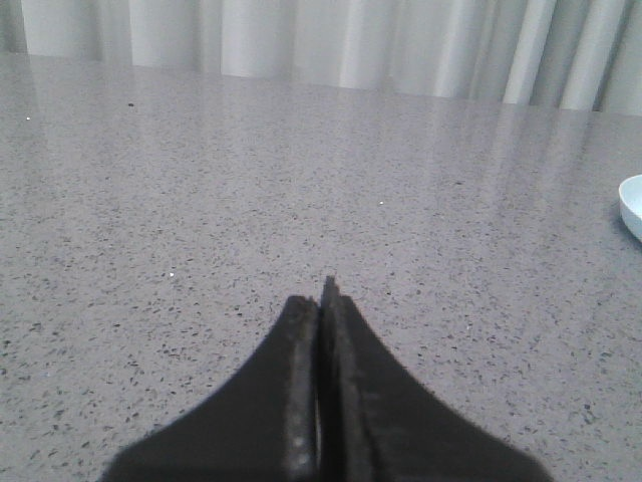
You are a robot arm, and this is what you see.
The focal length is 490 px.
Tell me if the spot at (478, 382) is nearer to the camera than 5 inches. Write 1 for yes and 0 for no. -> 0
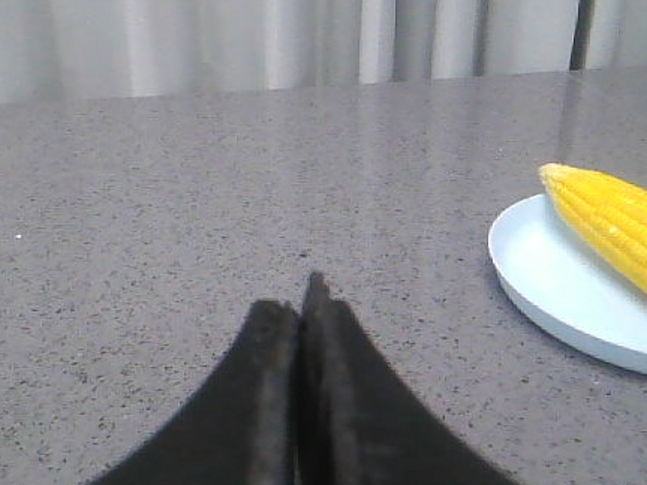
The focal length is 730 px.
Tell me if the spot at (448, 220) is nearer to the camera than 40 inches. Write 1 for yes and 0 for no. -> 1
